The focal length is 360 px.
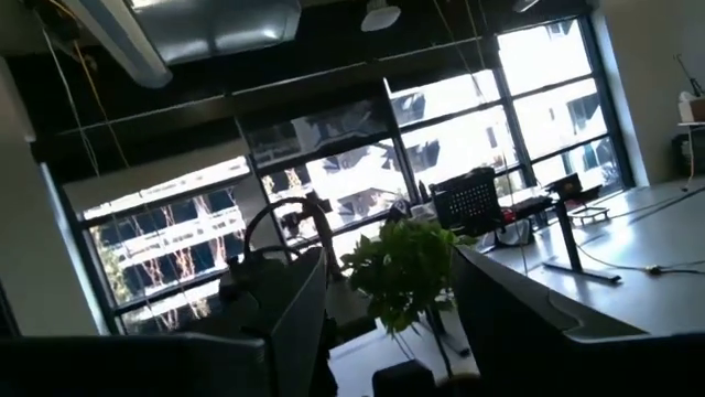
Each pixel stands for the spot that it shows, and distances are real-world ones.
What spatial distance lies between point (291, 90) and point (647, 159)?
14.135 ft

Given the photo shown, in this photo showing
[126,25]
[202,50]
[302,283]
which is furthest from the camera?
[202,50]

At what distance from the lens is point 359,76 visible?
3805 millimetres

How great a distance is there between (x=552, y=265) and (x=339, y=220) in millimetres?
2114

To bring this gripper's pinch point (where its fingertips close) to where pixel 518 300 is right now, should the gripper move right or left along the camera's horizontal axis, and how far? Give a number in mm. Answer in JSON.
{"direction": "right", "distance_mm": 21}

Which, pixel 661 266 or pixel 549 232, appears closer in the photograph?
pixel 661 266

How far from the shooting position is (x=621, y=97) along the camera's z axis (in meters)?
4.331

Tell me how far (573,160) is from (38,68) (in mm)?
5684

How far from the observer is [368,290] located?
0.572m

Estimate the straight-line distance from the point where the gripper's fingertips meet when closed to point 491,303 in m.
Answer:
0.035

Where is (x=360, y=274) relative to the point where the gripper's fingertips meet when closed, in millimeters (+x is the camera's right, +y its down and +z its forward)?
(-9, 101, 460)

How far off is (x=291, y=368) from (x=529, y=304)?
47mm

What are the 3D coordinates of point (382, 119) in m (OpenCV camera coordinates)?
(0.256, -0.877, 3.950)

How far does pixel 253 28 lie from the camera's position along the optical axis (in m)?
2.900

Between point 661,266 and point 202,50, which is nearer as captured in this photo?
point 661,266

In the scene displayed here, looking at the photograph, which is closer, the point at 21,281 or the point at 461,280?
the point at 461,280

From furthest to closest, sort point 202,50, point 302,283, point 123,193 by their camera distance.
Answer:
point 123,193 > point 202,50 > point 302,283

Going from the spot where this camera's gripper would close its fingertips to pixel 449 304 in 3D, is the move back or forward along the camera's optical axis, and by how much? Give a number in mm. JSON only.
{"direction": "forward", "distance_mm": 480}

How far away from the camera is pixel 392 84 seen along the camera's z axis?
3.973 m

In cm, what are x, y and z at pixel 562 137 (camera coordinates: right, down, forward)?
(254.7, -77.6, 446.0)

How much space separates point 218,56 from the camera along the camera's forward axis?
11.301ft

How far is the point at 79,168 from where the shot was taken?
324.9cm

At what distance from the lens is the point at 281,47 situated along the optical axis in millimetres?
3589

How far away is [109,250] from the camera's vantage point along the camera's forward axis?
3340 mm

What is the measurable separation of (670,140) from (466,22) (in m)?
2.901

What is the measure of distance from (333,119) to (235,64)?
1103 mm

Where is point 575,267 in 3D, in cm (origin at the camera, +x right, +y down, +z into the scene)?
(187.5, 59.3, 307.9)
